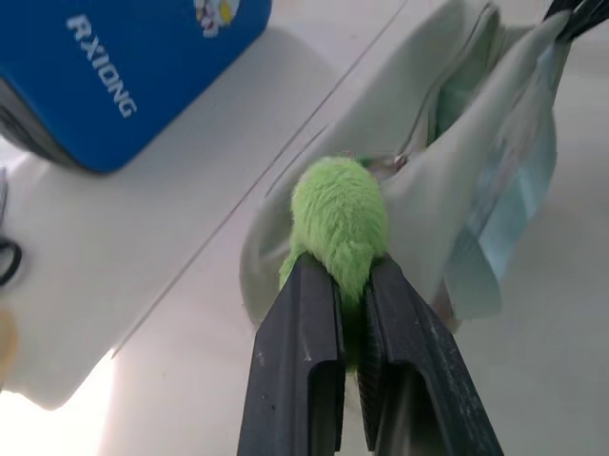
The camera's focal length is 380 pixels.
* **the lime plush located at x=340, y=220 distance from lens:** 0.079 metres
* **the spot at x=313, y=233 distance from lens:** 0.082 metres
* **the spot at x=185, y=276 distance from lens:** 0.295 metres
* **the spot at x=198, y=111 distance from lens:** 0.404 metres
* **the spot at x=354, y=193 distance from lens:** 0.083 metres
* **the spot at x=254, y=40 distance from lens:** 0.456 metres
